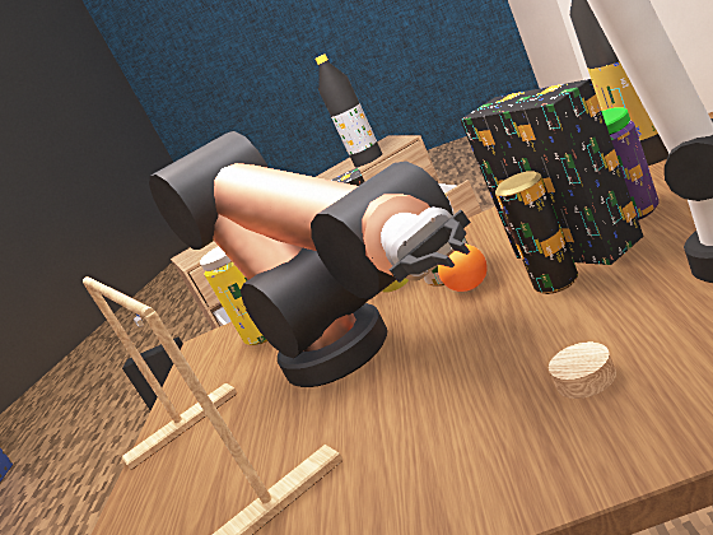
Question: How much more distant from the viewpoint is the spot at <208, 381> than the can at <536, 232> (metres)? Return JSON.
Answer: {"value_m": 0.254}

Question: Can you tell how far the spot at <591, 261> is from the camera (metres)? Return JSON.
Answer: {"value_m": 0.849}

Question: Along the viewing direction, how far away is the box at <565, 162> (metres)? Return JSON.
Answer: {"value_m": 0.795}

